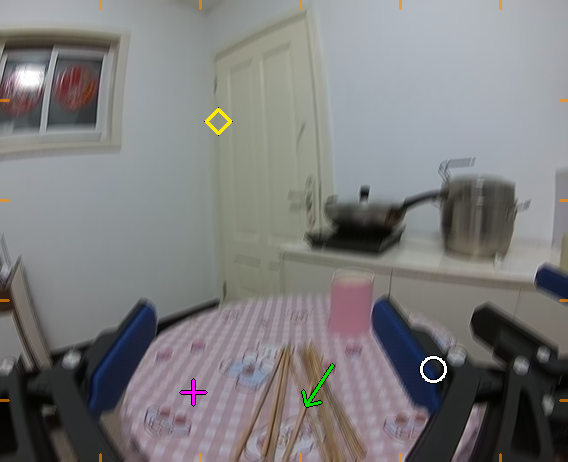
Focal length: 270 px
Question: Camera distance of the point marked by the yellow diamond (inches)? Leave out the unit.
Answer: 68.9

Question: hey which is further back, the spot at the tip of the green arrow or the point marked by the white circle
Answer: spot at the tip of the green arrow

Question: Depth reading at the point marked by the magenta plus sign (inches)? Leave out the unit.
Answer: 12.4

